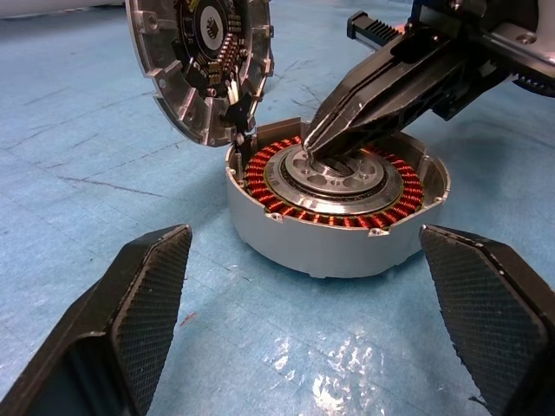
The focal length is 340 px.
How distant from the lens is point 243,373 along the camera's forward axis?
109mm

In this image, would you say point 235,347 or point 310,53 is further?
point 310,53

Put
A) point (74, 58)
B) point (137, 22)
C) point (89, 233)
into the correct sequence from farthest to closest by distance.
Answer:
point (74, 58) → point (89, 233) → point (137, 22)

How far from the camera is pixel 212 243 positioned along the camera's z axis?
0.505 feet

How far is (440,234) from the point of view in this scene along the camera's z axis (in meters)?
0.092

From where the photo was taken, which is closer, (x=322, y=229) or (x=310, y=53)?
(x=322, y=229)

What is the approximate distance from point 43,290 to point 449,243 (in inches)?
5.61

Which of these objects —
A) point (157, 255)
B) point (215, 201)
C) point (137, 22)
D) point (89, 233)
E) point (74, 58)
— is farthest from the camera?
point (74, 58)

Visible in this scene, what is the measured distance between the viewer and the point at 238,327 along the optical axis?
0.122 meters

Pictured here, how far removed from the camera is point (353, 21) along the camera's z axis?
0.198 m

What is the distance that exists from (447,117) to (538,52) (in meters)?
0.055

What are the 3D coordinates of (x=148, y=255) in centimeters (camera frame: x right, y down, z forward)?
(-2.9, 1.0, 7.5)

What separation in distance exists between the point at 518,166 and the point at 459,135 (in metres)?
0.048

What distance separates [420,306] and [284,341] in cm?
5.6

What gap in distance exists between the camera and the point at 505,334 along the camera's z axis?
6.5 cm

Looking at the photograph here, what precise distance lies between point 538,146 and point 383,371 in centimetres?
22.5

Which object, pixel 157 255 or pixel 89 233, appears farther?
pixel 89 233

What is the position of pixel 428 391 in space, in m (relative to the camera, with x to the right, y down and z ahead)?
(0.048, 0.058, 0.107)

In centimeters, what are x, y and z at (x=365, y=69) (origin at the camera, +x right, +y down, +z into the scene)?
(3.8, -6.2, 14.9)

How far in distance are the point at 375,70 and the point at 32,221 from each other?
17.1cm

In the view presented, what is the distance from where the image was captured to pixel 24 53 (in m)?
0.357

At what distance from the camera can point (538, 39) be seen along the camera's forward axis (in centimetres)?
12.5

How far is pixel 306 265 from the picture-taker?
12.6cm
